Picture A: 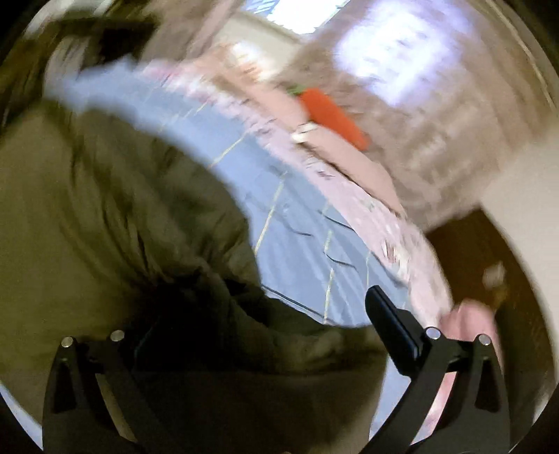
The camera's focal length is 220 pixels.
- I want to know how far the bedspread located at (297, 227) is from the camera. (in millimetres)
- Approximately 445 millimetres
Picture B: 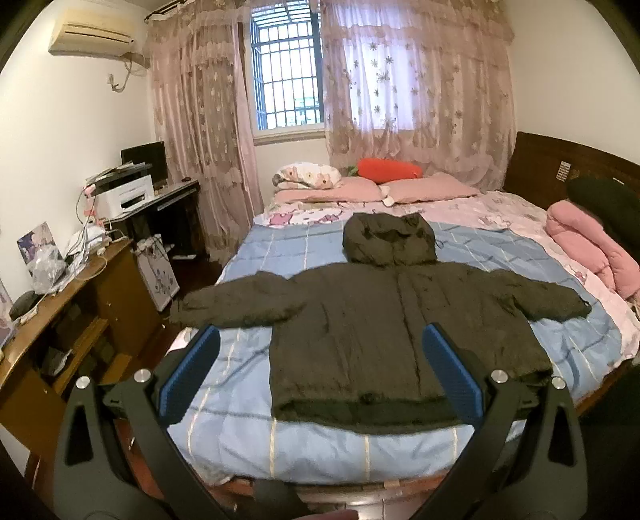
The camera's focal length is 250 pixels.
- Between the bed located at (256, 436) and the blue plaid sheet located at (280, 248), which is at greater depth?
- The blue plaid sheet
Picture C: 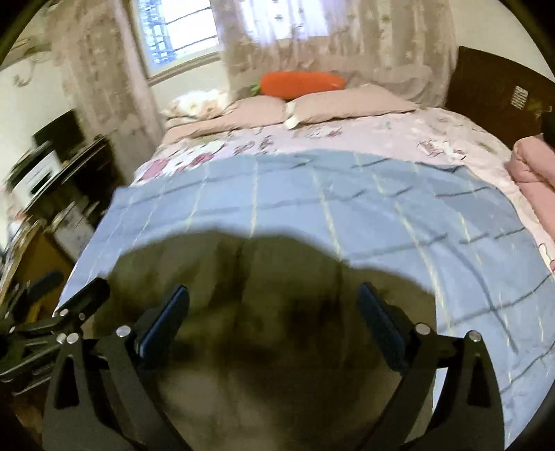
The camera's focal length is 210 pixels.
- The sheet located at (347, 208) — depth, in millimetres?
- Approximately 432 millimetres
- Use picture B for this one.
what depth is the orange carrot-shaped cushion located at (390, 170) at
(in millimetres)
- Approximately 1619 millimetres
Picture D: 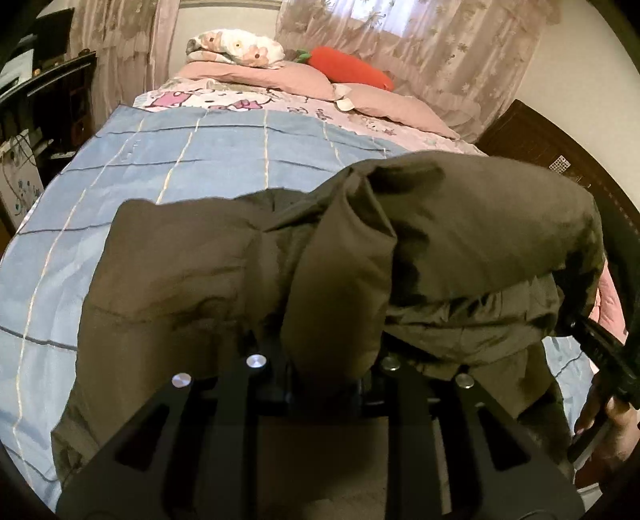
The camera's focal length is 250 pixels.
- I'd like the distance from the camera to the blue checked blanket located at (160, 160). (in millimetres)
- Approximately 341 millimetres
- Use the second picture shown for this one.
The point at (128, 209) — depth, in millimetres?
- Approximately 1060 millimetres
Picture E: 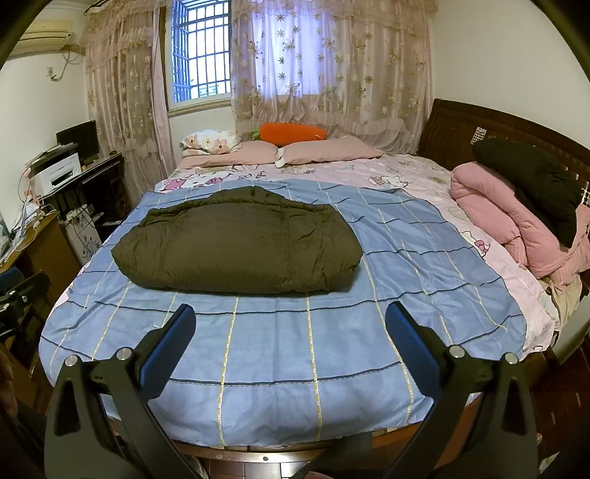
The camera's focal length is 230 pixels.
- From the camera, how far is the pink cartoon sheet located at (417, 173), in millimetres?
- Approximately 1194 millimetres
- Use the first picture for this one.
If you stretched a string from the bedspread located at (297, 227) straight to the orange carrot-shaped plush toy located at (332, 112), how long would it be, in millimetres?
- Approximately 937 millimetres
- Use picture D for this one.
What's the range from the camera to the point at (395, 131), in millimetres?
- Approximately 838 millimetres
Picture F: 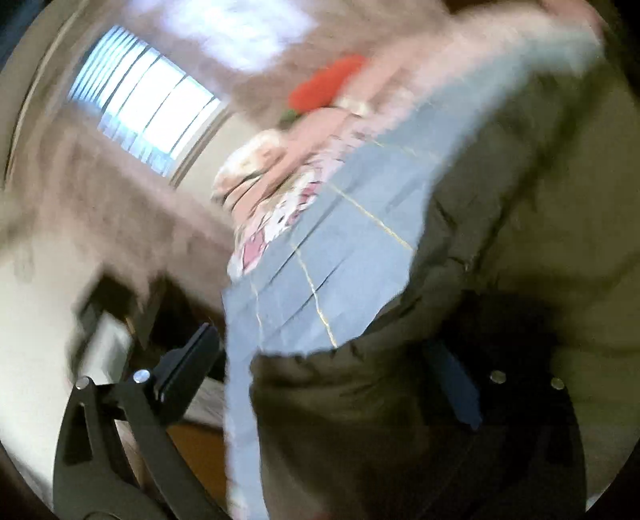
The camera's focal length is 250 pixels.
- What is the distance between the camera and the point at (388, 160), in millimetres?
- Approximately 448 millimetres
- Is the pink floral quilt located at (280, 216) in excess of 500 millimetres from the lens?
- Yes
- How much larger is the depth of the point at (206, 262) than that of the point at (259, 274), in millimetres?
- Approximately 745 millimetres
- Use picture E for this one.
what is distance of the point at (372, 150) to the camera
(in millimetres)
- Approximately 1434 millimetres
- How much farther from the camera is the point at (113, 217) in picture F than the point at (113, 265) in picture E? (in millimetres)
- 490 millimetres
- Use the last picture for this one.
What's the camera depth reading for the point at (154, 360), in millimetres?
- Approximately 1055 millimetres
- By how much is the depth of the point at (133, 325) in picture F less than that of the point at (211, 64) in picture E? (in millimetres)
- 447 millimetres
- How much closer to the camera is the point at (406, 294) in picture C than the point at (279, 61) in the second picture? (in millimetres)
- 1718 millimetres
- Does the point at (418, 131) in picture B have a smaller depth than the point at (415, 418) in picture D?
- No
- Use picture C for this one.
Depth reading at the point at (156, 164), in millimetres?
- Approximately 834 millimetres
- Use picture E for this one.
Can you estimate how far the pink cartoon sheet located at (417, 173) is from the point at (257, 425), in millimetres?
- Approximately 1421 millimetres
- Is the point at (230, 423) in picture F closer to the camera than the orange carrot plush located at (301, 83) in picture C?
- Yes
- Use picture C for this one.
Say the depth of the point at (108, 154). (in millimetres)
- Approximately 1263 millimetres
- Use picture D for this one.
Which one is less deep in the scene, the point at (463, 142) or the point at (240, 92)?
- The point at (240, 92)
